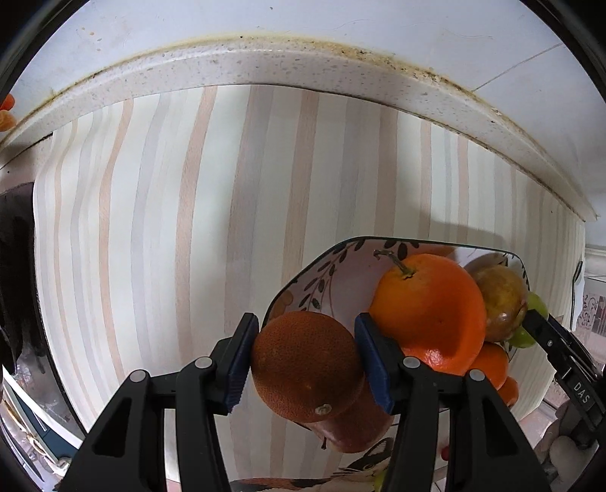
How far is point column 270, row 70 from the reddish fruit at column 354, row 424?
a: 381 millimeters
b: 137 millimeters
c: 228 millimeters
c
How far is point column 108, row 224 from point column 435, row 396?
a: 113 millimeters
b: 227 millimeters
b
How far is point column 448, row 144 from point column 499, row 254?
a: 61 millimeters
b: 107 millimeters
b
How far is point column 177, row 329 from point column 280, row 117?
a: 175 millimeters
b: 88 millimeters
a
